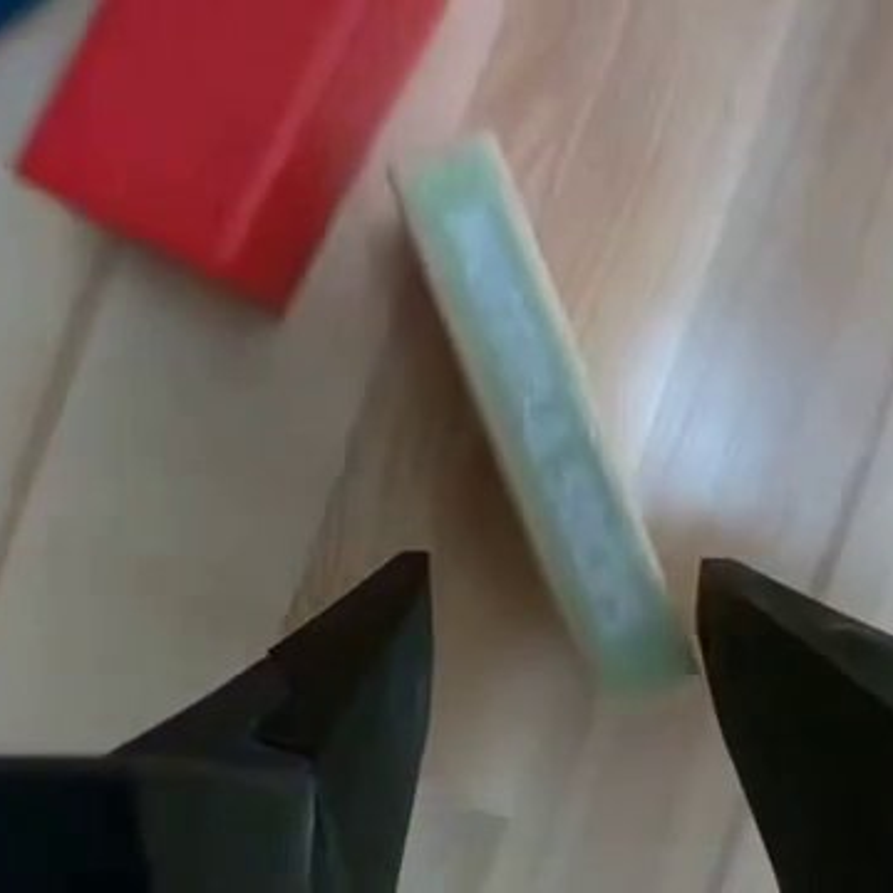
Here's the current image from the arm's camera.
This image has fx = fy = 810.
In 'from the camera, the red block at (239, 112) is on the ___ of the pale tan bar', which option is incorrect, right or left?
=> Right.
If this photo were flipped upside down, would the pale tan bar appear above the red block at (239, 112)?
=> Yes.
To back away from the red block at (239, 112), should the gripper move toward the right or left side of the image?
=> Right.
